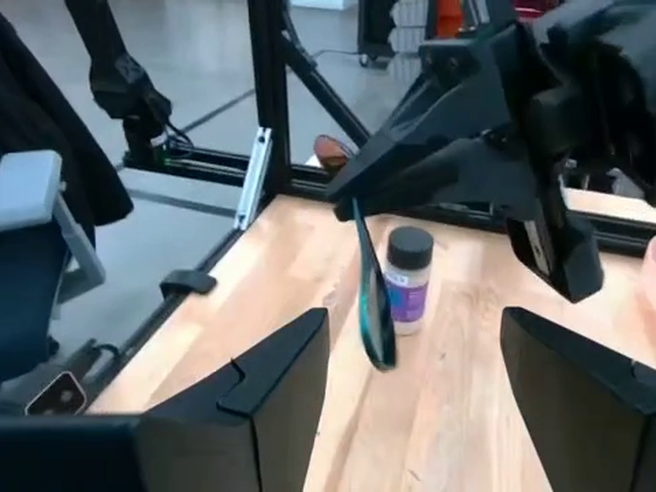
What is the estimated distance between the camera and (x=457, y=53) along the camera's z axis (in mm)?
159

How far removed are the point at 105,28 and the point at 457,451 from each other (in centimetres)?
68.2

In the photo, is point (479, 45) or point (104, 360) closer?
point (479, 45)

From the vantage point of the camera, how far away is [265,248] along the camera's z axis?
23.55 inches

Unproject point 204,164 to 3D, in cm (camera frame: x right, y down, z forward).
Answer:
(-20.5, -13.6, 76.5)

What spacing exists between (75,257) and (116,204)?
0.226 m

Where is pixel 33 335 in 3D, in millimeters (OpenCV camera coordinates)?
(-570, 175, 914)

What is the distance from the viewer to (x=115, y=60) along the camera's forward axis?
66.2 centimetres

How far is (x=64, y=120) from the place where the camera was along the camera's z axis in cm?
106.8

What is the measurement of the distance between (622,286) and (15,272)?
1.130 m

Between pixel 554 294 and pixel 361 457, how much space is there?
314 millimetres

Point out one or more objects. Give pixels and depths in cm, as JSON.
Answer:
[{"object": "garlic powder jar", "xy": [409, 279], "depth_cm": 42.1}]

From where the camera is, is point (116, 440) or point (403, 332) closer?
point (116, 440)

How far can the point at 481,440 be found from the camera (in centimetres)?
36.5

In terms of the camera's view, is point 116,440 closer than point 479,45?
Yes

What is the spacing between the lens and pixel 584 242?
180 millimetres

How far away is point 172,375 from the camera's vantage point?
431 mm

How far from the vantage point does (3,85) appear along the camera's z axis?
944mm
